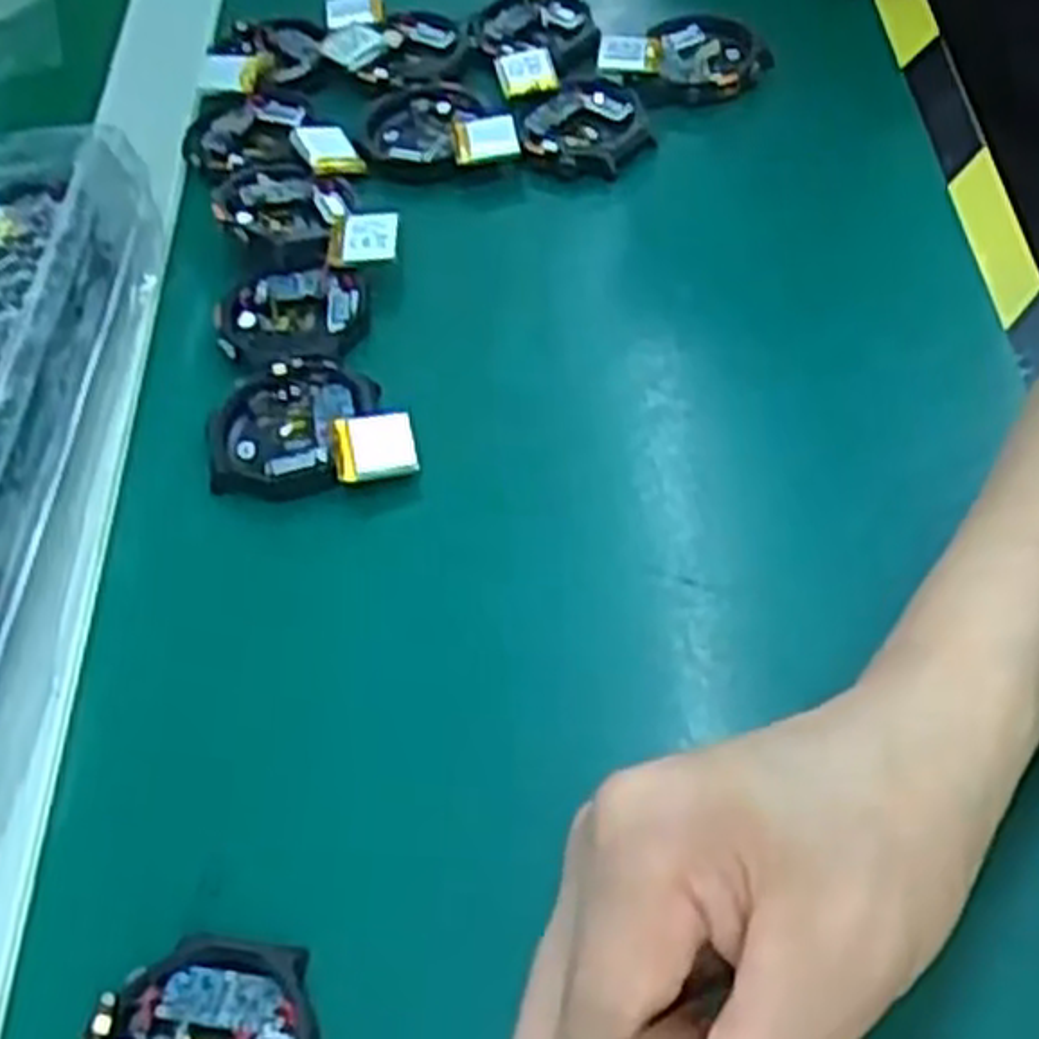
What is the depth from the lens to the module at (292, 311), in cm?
42.1
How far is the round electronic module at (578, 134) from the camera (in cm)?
47.4
